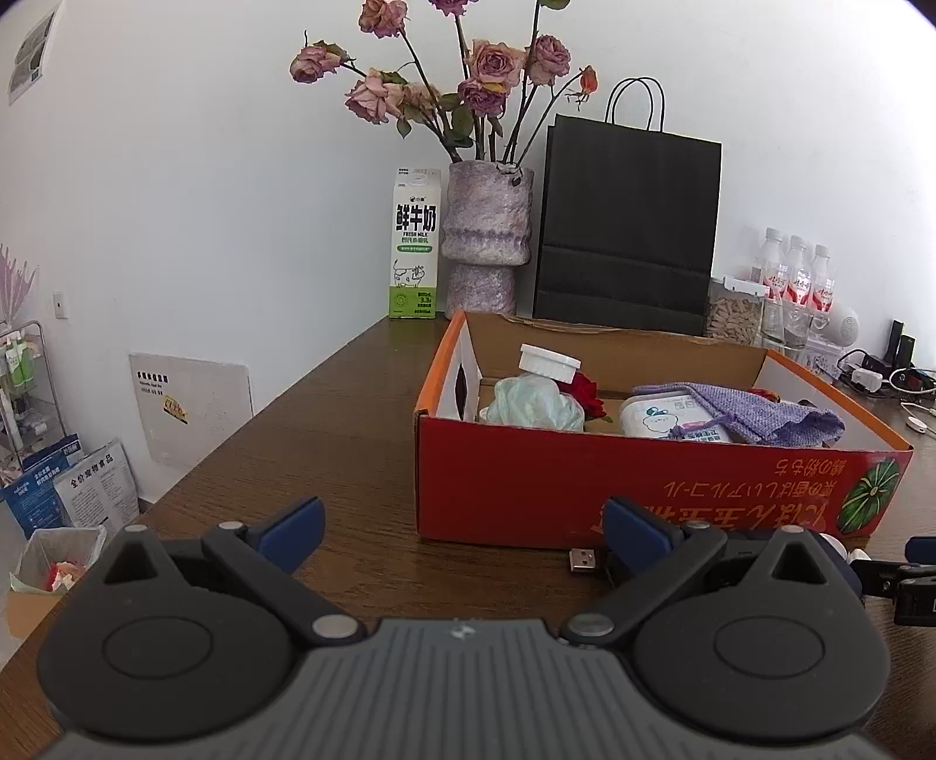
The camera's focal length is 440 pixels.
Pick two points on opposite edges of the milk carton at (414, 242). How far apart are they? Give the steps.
True size: about 6.9 cm
Endpoints: (392, 242), (438, 244)
Size in the image = sqrt((438 - 392)^2 + (244 - 242)^2) = 46 px
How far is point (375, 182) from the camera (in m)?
0.686
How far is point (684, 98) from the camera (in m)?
0.546
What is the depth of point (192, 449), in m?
0.971
